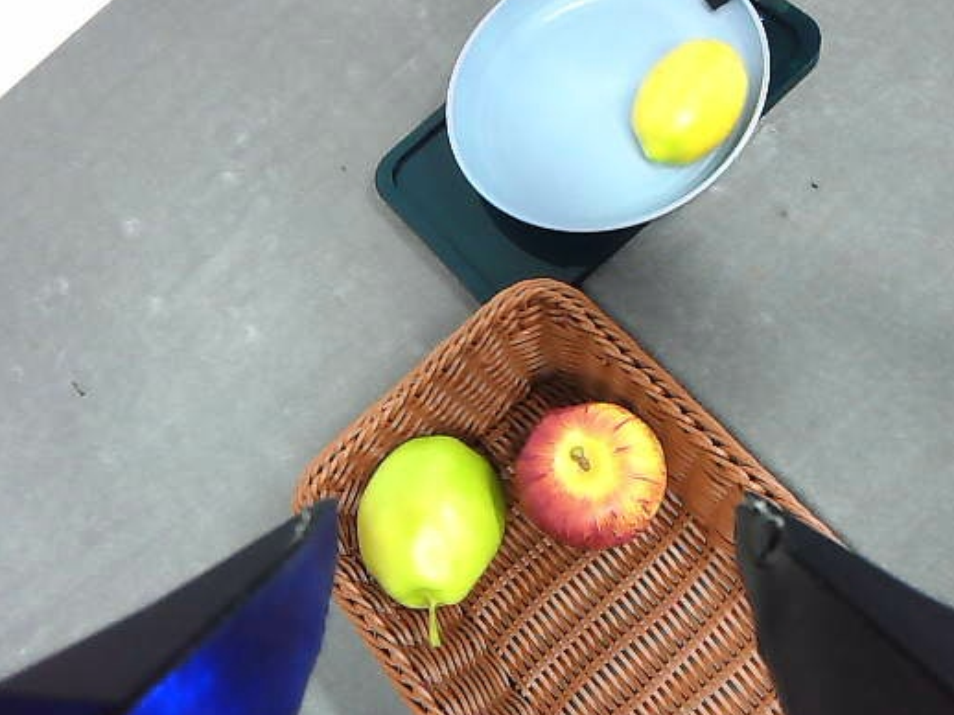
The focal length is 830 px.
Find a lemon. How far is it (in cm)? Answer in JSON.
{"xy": [691, 100], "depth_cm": 48.6}
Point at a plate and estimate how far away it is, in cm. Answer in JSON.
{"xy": [564, 96], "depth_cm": 55.5}
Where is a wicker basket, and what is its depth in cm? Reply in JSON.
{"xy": [673, 686], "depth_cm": 42.0}
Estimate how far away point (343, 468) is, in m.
0.450
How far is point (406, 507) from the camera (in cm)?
40.7
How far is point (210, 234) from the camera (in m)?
0.601
